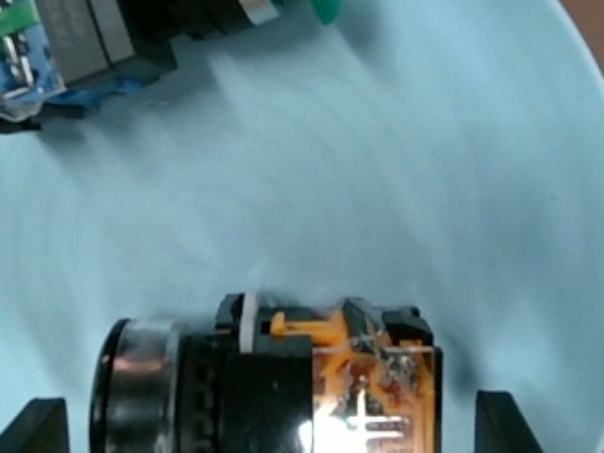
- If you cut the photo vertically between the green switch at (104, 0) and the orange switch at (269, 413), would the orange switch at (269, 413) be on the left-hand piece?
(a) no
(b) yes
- a
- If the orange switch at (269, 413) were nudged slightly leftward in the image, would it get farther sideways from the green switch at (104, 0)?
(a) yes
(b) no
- b
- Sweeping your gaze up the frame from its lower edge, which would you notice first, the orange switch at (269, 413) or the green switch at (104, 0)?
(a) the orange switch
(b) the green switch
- a
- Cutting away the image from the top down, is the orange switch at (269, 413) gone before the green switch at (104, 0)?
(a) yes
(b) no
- b
